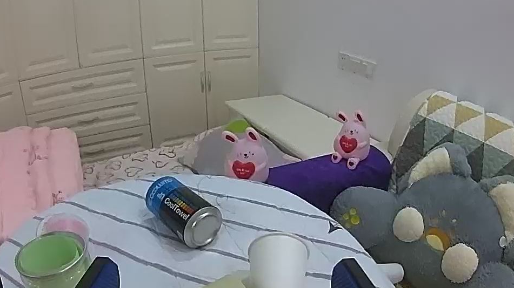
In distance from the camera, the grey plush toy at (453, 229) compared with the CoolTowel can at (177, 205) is farther.
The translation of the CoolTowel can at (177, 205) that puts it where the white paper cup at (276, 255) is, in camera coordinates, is 4.6 inches right, 1.8 inches down and 4.1 inches back.
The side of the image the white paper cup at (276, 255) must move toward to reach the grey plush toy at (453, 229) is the right.
